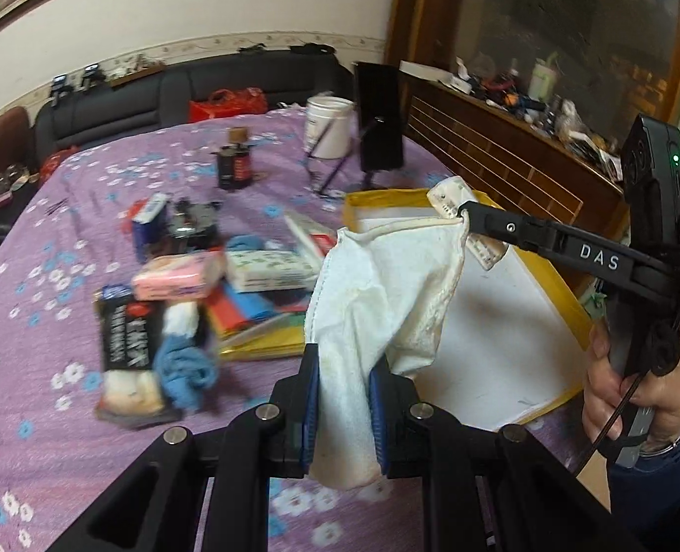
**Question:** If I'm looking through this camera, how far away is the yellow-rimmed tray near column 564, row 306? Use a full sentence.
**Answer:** The distance between the lens and the yellow-rimmed tray near column 564, row 306 is 30.2cm.

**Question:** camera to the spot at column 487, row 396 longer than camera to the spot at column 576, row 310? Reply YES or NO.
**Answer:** NO.

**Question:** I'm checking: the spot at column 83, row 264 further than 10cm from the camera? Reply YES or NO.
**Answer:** YES.

